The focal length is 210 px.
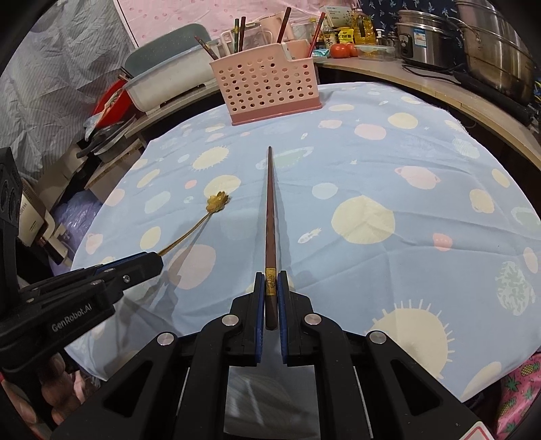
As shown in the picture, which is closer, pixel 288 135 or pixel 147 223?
pixel 147 223

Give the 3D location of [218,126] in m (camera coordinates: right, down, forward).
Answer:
(-0.117, -0.219, 0.406)

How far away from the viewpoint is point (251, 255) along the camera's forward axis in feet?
0.546

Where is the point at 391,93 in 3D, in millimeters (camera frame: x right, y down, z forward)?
(281, -318, 361)

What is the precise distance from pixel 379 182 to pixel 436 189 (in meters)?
0.063

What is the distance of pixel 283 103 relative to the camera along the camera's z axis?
347mm

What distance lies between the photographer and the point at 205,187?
0.253 m

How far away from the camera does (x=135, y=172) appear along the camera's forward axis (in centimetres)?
37.9

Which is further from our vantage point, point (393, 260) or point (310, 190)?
point (310, 190)

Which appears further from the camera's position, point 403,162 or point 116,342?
point 403,162

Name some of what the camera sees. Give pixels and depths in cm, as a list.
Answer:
- pink perforated utensil holder (266, 88): 32.7 cm
- spoon (202, 220): 21.1 cm
- dark brown chopstick (270, 216): 16.3 cm

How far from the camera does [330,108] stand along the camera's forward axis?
13.02 inches

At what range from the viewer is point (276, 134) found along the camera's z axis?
0.992 feet

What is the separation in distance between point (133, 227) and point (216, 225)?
0.468 feet

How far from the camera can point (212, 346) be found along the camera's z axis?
6.0 cm

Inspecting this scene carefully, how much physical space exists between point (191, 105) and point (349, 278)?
76.0 cm

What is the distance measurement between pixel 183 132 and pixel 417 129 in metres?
0.514

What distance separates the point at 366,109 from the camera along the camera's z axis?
1.003ft
